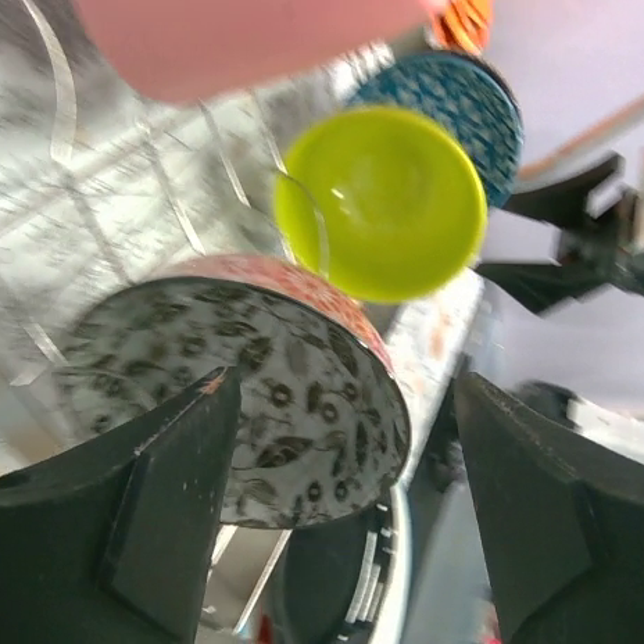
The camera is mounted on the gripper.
Input: Determine whether the blue bowl seen at (450,88) lies to the right or left of the gripper in image coordinates.
Output: Right.
Input: Relative position in the image: is the pink cup right or left of the blue bowl seen at (450,88)?
Output: Left.
Input: If the camera-carrying gripper advances 50 centimetres, do the fingertips travel past the point even with the blue bowl seen at (450,88)?
Output: Yes.
Input: Is it true that advancing the gripper 5 centimetres would make its fingertips undershoot the pink cup?
Output: Yes.
Input: Could you check if the patterned bowl seen at (321,453) is to the left or right of the pink cup in this image?
Output: Right.
Input: camera-relative depth of the blue bowl seen at (450,88) versus the patterned bowl seen at (321,453): farther or closer?
Output: Farther.
Input: With the patterned bowl seen at (321,453) as the fixed target, is the pink cup moved down or up in the image?
Output: Down.
